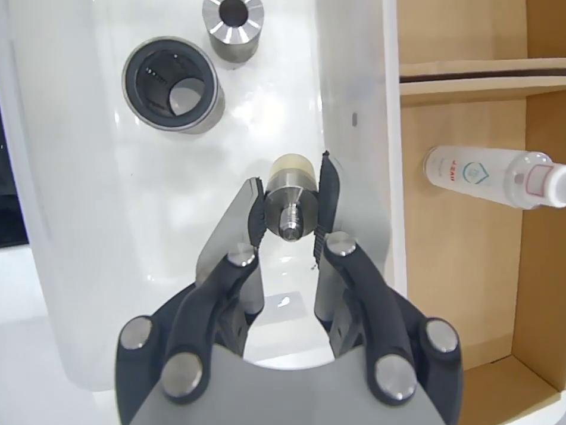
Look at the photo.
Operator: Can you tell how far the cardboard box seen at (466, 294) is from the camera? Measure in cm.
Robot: It's 30.4 centimeters away.
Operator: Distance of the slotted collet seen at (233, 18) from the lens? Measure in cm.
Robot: Approximately 17.6 centimeters.
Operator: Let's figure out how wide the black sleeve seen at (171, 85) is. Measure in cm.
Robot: Around 5.3 centimeters, I'd say.
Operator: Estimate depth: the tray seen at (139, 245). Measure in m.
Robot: Looks like 0.233 meters.
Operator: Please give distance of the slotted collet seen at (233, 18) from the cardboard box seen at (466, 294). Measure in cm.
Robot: Roughly 34.2 centimeters in a straight line.
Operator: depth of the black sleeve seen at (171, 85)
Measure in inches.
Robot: Its depth is about 8.4 inches.
